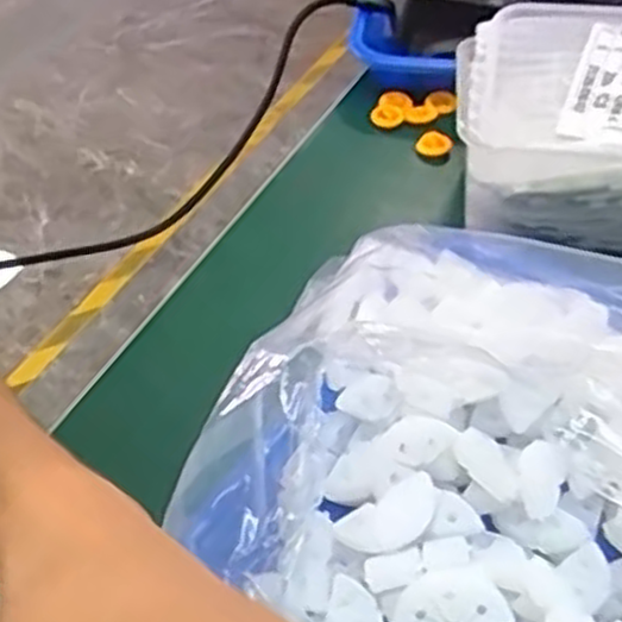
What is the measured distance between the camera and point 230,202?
161.8 cm

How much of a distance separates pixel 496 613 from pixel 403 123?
0.341 meters

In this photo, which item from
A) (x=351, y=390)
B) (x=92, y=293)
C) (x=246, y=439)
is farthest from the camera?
(x=92, y=293)

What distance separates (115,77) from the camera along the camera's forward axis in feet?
6.294

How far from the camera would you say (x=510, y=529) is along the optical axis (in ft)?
1.047

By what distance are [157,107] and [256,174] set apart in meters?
0.291

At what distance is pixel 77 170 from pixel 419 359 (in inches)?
56.71

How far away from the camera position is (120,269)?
4.919 feet

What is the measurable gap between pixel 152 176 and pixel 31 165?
0.830ft

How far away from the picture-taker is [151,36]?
2192mm

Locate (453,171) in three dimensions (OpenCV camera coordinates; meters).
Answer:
(0.081, -0.078, 0.527)

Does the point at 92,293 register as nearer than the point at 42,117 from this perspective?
Yes

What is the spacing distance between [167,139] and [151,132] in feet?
0.161

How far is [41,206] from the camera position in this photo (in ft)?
5.162

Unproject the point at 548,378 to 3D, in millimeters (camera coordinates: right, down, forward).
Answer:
(92, 27, 348)

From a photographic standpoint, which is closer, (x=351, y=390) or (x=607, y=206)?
(x=351, y=390)

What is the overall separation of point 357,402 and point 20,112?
1636 millimetres

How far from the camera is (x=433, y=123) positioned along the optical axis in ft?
1.809

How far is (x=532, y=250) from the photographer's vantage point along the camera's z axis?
39.7 cm

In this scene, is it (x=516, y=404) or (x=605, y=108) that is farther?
(x=605, y=108)

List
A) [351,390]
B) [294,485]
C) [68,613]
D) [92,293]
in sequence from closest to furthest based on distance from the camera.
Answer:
[68,613], [294,485], [351,390], [92,293]

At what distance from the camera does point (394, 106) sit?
0.561 m

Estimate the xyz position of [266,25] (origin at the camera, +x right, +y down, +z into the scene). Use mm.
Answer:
(-101, -627, 2068)
